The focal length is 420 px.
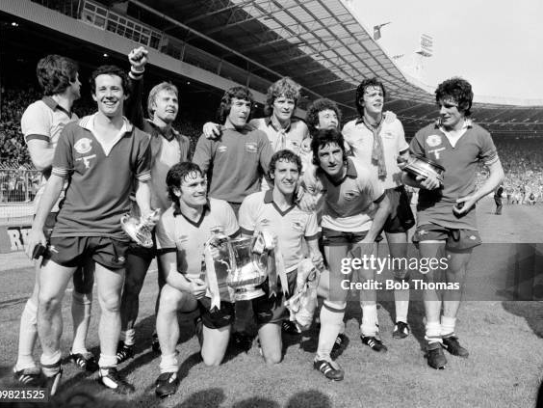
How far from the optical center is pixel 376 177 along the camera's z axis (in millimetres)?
3772

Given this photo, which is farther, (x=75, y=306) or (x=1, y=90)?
(x=1, y=90)

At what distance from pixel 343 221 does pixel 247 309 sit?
1.47m

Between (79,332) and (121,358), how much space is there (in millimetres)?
404

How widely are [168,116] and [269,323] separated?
2057 millimetres

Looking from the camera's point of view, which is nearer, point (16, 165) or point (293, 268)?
point (293, 268)

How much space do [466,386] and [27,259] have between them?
30.1 ft

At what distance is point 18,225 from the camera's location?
10.00m

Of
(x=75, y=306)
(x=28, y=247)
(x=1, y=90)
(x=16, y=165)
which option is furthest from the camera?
(x=1, y=90)

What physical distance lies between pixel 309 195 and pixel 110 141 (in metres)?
1.68

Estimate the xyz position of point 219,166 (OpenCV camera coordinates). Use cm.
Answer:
(-50, -36, 408)

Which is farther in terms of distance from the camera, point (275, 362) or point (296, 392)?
point (275, 362)

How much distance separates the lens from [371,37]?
2808cm

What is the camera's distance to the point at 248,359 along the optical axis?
3.58 m

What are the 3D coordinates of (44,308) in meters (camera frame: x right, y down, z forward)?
(-1.51, 0.69, 2.81)

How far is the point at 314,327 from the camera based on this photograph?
173 inches

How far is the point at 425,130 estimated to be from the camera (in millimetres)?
3740

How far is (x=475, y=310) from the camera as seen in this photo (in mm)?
4898

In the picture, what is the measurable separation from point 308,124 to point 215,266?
2061mm

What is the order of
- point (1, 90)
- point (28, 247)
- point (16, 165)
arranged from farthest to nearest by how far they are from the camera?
point (1, 90)
point (16, 165)
point (28, 247)

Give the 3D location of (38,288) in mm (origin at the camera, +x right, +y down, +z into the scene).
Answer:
(-1672, 607, 3029)

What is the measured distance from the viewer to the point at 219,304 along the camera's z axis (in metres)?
3.21

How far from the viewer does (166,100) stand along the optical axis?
12.6 feet
